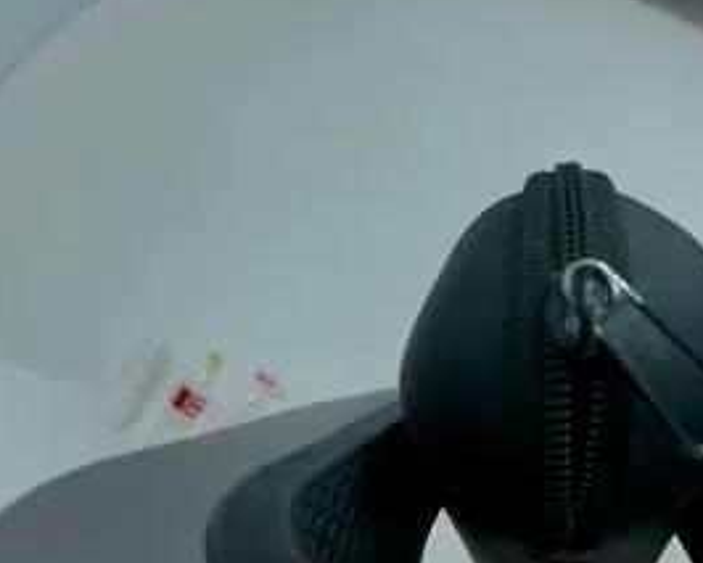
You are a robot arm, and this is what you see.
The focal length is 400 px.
Is the point at [603, 104] nearer to the point the photo was taken from than the point at [321, 6]?
Yes
Tell me if the point at [627, 80] is farther away than the point at [524, 1].
No
Tell me if the point at [255, 392] is farther away than the point at [276, 62].
No
Work out how far the point at [603, 104] is from the point at [321, 6]. Answer in inches.
39.5 inches
